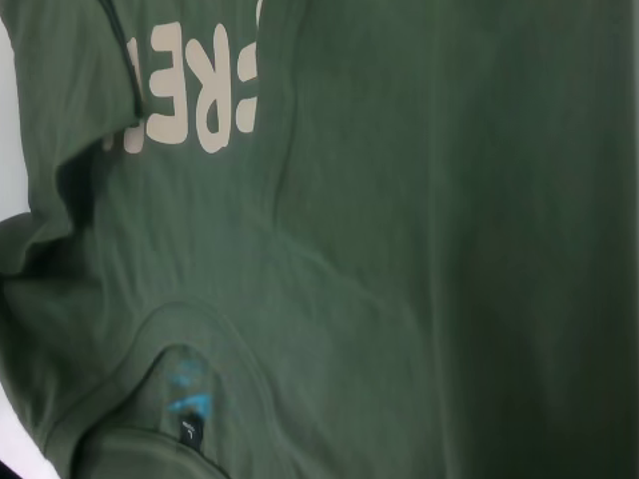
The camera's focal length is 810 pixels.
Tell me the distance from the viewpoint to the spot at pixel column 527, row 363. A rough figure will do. approximately 20 centimeters
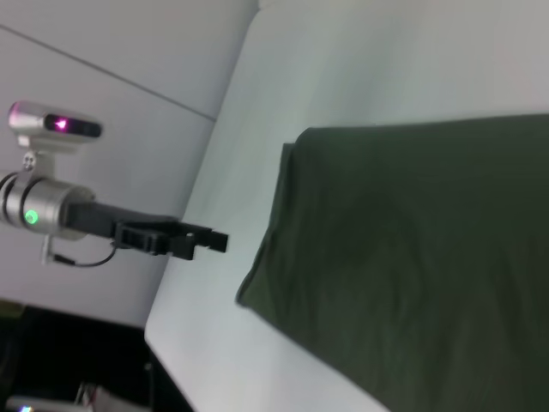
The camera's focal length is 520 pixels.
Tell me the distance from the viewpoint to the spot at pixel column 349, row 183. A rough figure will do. approximately 51 centimeters
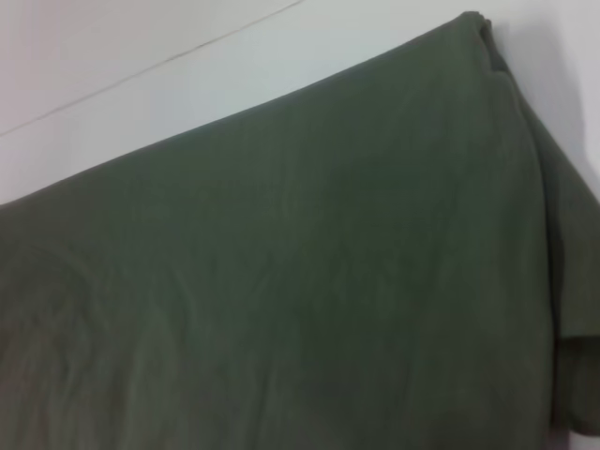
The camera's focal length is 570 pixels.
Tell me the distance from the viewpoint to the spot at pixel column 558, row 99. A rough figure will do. approximately 24 centimeters
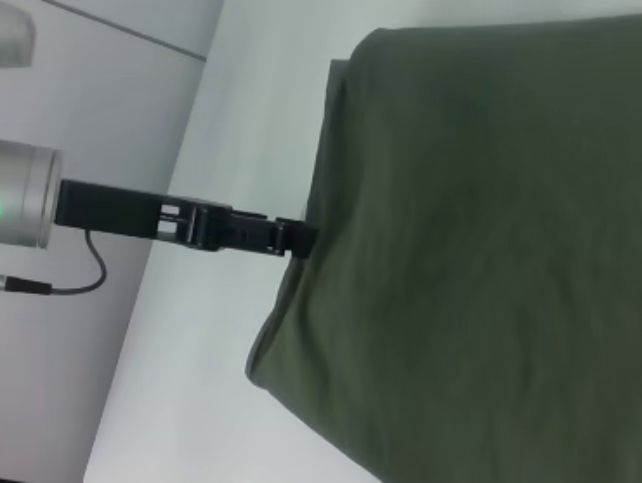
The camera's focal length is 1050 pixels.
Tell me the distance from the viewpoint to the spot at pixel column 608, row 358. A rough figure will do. approximately 39 centimeters
